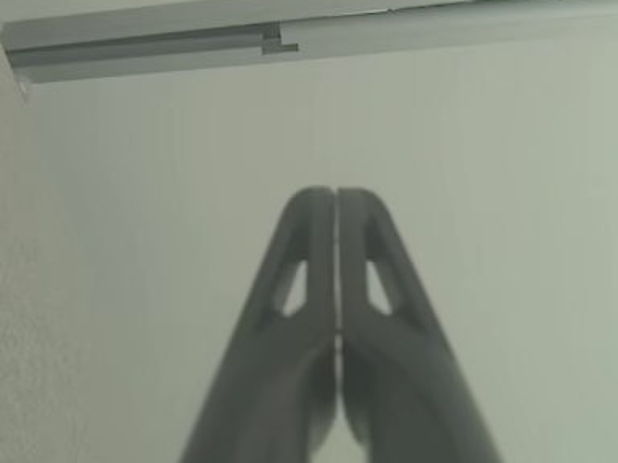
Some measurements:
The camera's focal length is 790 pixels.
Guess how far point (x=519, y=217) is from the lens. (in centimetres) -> Somewhere near 75.4 centimetres.
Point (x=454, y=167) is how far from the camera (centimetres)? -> It's about 71.8 centimetres away.
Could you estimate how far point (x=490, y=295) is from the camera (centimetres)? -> Estimated at 82.1 centimetres.
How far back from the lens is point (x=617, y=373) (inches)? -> I'd estimate 35.1 inches.
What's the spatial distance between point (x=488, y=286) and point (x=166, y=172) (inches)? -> Somewhere around 13.4 inches.
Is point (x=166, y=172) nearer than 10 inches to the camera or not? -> no
